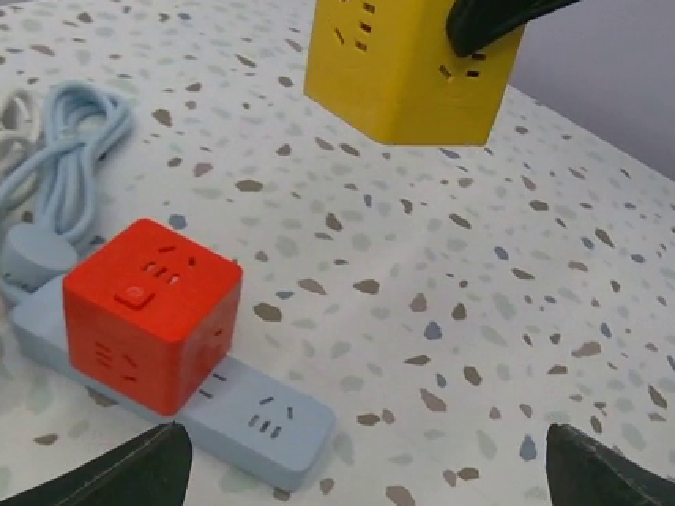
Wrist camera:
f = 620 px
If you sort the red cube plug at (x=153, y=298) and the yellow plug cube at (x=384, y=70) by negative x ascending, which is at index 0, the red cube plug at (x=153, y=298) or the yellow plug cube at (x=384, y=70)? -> the yellow plug cube
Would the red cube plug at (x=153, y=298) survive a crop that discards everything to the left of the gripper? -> no
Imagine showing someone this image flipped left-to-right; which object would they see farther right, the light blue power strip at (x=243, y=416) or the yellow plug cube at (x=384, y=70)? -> the light blue power strip
